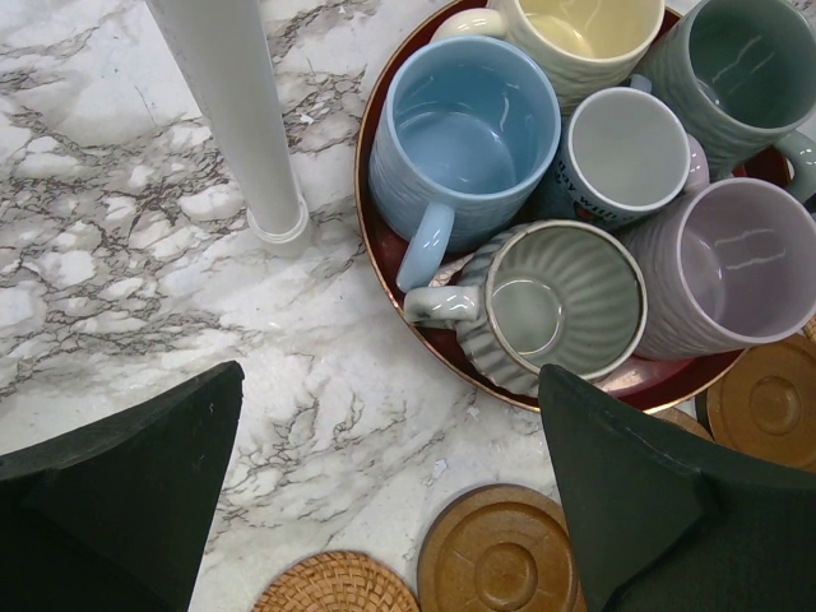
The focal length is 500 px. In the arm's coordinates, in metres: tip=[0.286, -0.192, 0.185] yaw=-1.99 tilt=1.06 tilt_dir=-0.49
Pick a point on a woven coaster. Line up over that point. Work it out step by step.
Woven coaster: pixel (341, 580)
Where the gripper would land: (365, 389)
Error right in the image ~ -0.013 m
Error up in the image ~ -0.112 m
Image right, in the arm's axes = (cos(yaw), sin(yaw)) = (cos(-1.99), sin(-1.99)) = (-0.407, -0.913)
Image up, in the arm's axes = (-sin(yaw), cos(yaw)) = (0.913, -0.407)
Move = error right * image right + error up * image up = -0.013 * (-0.407, -0.913) + (-0.112) * (0.913, -0.407) = (-0.097, 0.057) m
Goal = tip + move = (0.286, -0.192) + (-0.097, 0.057) = (0.189, -0.135) m
Distance to move = sqrt((-0.097)**2 + 0.057**2) = 0.113 m
Lined up to begin with (within 0.02 m)? 0.113 >= 0.02, so no
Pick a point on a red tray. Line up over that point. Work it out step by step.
Red tray: pixel (650, 385)
Where the gripper would land: (365, 389)
Error right in the image ~ 0.190 m
Error up in the image ~ 0.004 m
Image right, in the arm's axes = (cos(yaw), sin(yaw)) = (cos(-1.99), sin(-1.99)) = (-0.407, -0.913)
Image up, in the arm's axes = (-sin(yaw), cos(yaw)) = (0.913, -0.407)
Move = error right * image right + error up * image up = 0.190 * (-0.407, -0.913) + 0.004 * (0.913, -0.407) = (-0.074, -0.175) m
Goal = tip + move = (0.286, -0.192) + (-0.074, -0.175) = (0.212, -0.367) m
Distance to move = sqrt((-0.074)**2 + (-0.175)**2) = 0.190 m
Lined up to begin with (within 0.02 m)? 0.190 >= 0.02, so no
